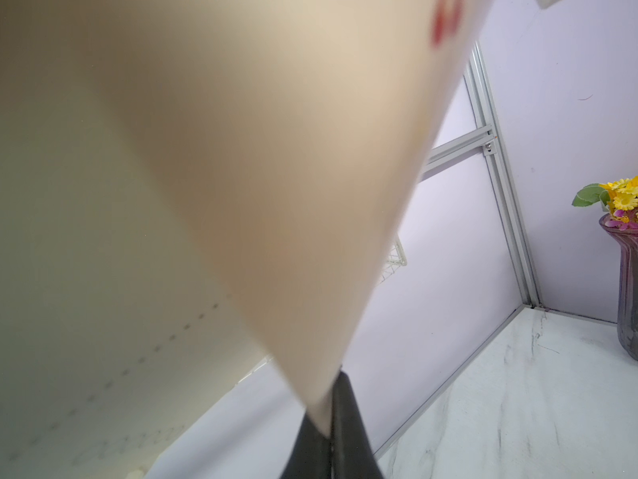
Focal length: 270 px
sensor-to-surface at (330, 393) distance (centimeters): 8.4
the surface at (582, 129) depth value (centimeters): 43.4
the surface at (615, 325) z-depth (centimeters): 45.9
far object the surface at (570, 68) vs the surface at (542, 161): surface at (542, 161)
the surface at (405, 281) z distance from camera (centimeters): 48.9
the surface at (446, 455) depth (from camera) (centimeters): 39.5
